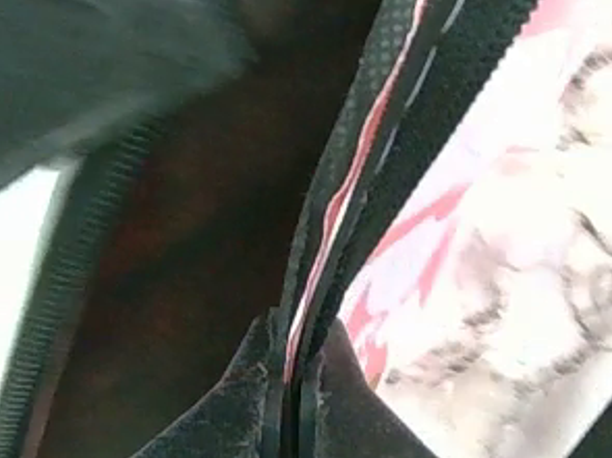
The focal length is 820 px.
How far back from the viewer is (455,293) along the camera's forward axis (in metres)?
0.305

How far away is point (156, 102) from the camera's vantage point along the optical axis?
4.20 inches

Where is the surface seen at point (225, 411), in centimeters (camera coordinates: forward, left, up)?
(9.9, 1.0, -2.2)

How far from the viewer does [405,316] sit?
313 millimetres

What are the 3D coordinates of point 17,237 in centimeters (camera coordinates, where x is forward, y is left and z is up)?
(46.6, 16.3, -0.5)

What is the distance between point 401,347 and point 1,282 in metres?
0.267

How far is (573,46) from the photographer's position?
276 millimetres

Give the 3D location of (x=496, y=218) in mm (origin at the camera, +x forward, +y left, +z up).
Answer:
(294, -70, 4)

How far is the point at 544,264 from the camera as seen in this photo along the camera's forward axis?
284 millimetres

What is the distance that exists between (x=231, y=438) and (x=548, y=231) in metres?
0.215

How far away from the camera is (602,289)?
0.272m

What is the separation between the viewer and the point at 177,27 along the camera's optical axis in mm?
101

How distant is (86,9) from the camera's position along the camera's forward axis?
0.316 feet

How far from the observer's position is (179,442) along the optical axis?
0.090 meters

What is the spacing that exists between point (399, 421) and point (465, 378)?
217 mm
